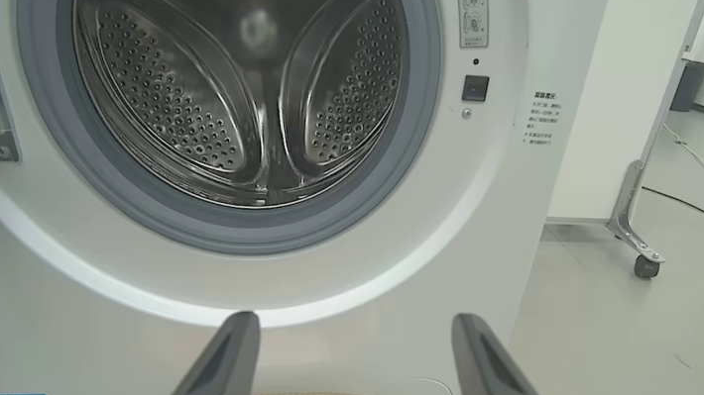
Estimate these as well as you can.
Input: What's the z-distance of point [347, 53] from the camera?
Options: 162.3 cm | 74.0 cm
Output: 74.0 cm
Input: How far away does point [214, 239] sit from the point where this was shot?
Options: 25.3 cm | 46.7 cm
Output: 46.7 cm
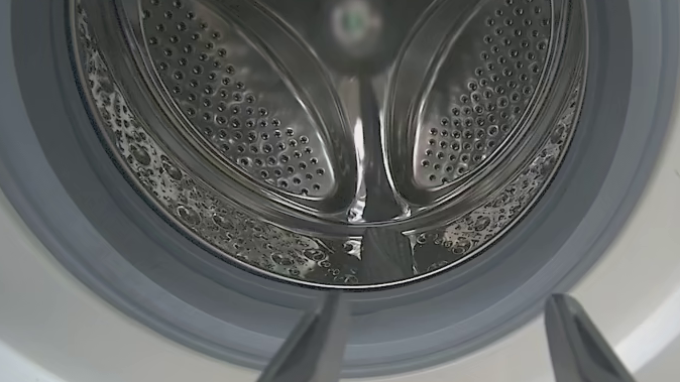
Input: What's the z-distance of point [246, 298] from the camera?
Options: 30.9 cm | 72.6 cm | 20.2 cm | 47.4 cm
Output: 30.9 cm
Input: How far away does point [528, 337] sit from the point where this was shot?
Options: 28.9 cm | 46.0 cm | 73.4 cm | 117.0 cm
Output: 28.9 cm
